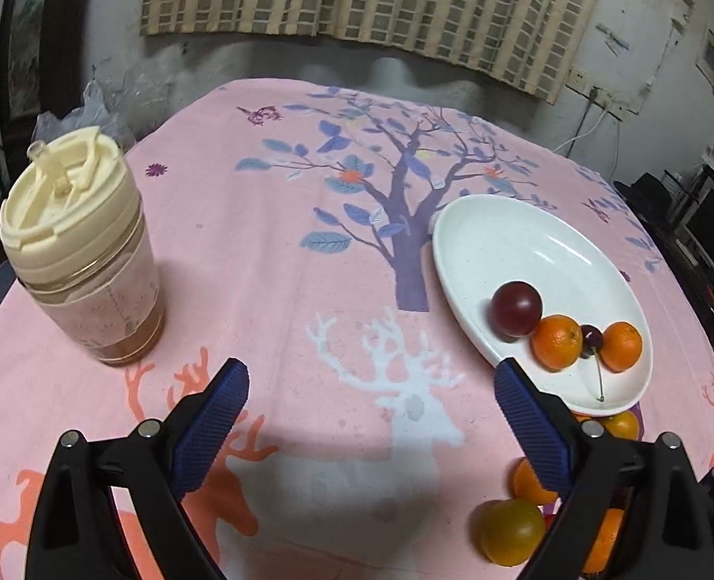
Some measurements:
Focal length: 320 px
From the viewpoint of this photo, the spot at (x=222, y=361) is 0.18m away.
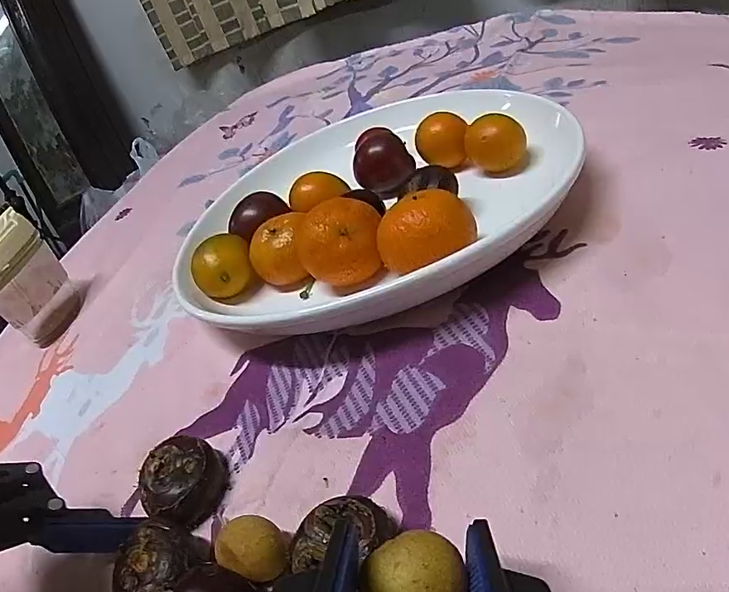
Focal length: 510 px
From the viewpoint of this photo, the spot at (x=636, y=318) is 0.18m away.
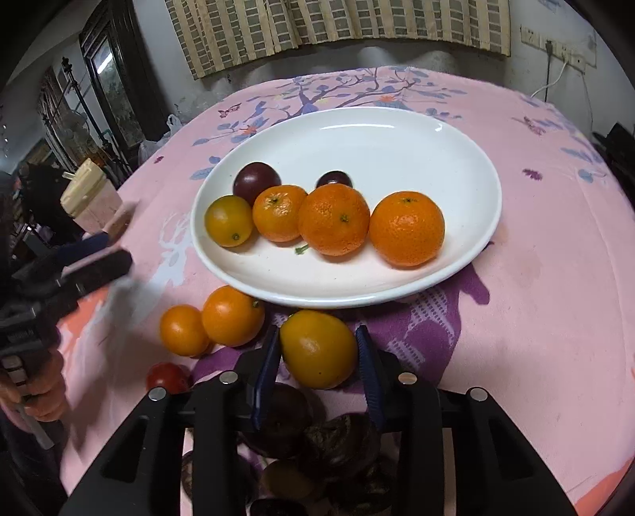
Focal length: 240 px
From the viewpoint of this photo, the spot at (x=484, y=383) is 0.10m away.
